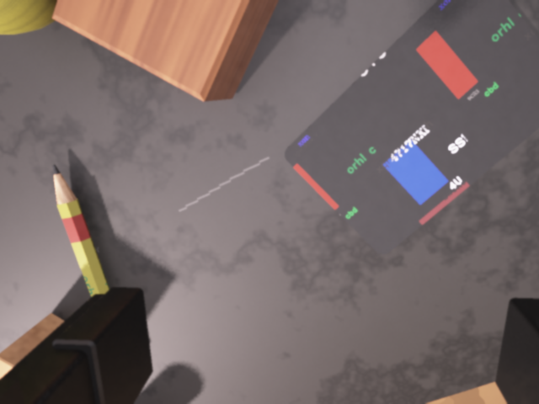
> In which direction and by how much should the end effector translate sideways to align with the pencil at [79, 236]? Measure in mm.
It comes to 90 mm to the left.
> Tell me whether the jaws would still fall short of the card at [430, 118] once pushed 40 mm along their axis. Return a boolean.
True
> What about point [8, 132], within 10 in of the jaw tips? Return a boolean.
True
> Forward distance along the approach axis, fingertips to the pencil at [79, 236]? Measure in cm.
Approximately 5.7 cm.
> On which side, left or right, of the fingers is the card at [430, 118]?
From what I can see, right.
